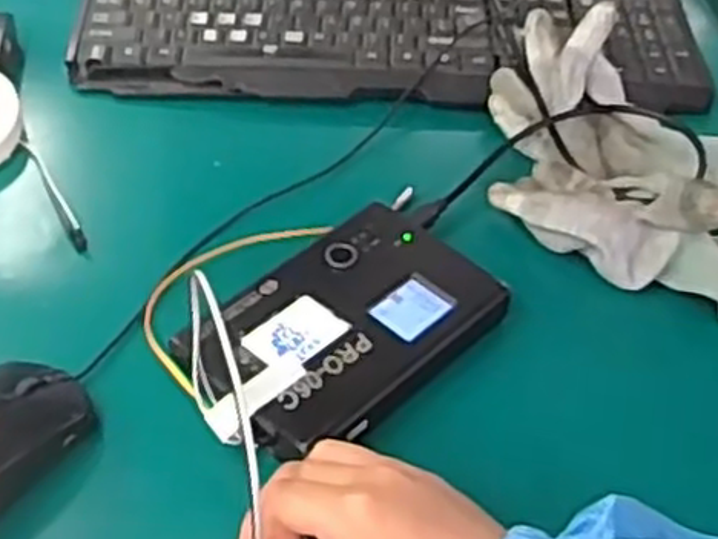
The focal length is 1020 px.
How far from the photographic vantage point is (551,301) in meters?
0.597

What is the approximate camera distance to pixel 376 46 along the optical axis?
695 millimetres

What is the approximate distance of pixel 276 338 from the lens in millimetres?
508

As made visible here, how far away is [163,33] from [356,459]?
0.388m

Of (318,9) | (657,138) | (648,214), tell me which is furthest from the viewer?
(318,9)

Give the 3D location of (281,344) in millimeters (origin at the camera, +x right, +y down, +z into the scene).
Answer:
(-39, 37, 505)

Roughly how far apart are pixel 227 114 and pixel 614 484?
13.10 inches

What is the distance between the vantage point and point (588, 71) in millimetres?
670

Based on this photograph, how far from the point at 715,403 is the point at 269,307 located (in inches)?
9.69

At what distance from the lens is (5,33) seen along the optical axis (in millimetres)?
687

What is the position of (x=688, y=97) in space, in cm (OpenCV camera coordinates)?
(22.1, -11.6, 69.8)

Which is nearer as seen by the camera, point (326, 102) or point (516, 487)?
point (516, 487)

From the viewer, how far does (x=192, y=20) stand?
27.90 inches

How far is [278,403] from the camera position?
0.482 m

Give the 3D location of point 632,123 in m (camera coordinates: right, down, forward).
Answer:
(0.174, -0.093, 0.660)

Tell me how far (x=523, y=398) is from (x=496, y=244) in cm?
9.1

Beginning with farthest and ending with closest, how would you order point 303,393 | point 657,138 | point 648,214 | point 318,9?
point 318,9 > point 657,138 > point 648,214 > point 303,393

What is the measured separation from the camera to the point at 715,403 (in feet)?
1.831

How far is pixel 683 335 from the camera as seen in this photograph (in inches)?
22.55

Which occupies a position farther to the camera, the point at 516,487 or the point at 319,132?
the point at 319,132

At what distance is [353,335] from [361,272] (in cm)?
4.4

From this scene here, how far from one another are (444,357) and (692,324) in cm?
14.9

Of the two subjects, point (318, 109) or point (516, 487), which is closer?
point (516, 487)
